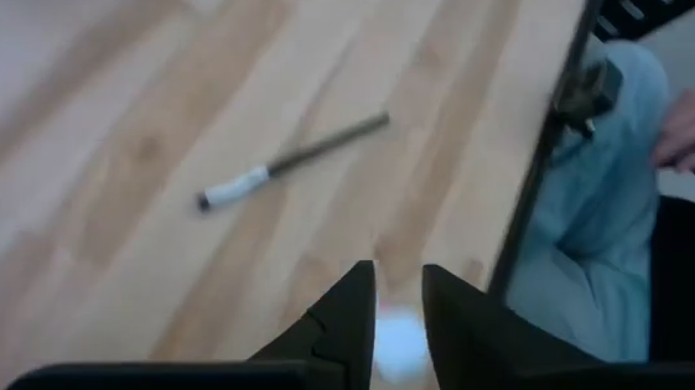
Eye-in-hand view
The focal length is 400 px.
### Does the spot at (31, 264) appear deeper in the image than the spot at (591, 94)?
no

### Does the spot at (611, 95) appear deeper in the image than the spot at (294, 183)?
yes

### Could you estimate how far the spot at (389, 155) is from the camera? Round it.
0.30 meters

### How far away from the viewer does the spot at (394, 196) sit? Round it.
0.29 meters

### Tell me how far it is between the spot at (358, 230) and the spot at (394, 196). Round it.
0.04 meters

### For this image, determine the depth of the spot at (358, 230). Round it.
0.28 meters

